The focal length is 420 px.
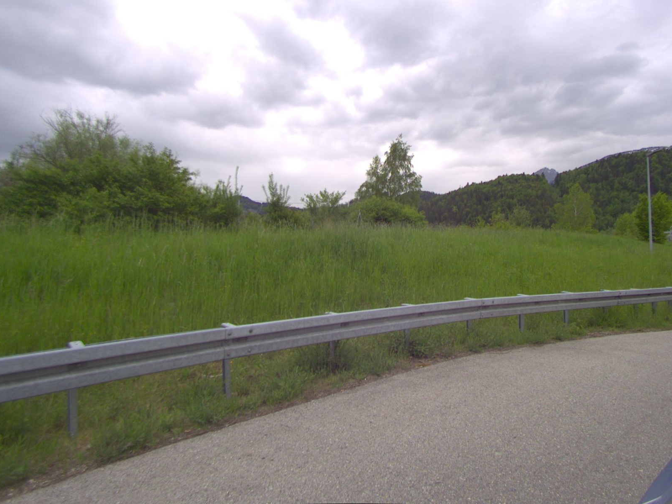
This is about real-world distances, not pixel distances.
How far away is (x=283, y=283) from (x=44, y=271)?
12.2 feet

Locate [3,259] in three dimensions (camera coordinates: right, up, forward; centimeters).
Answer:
(-465, -10, 608)

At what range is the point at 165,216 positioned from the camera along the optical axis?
43.1ft

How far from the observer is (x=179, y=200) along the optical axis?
1295 cm

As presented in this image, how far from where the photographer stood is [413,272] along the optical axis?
383 inches

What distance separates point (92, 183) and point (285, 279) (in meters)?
7.77

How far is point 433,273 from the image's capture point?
407 inches

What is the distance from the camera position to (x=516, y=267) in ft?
38.4

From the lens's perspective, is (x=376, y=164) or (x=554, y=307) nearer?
(x=554, y=307)

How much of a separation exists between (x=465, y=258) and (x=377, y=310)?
4.98m

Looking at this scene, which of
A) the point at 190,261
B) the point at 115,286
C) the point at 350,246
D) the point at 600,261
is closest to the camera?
the point at 115,286

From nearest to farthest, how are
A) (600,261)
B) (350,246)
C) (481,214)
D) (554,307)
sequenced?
(554,307) → (350,246) → (600,261) → (481,214)

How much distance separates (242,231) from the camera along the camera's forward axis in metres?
9.33

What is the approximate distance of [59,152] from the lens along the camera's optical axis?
13.0 meters

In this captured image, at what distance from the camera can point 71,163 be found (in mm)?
11895

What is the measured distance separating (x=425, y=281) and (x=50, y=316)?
709 cm

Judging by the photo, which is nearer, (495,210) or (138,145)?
(138,145)

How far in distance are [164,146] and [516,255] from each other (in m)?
11.3

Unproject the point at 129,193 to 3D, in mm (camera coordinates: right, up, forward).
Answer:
(-5808, 1596, 12046)

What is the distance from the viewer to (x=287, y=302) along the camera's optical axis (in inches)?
294

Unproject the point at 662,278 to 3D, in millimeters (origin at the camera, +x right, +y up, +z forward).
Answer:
(11318, -876, 13934)

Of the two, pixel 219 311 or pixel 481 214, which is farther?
pixel 481 214

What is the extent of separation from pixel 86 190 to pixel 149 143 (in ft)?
6.93
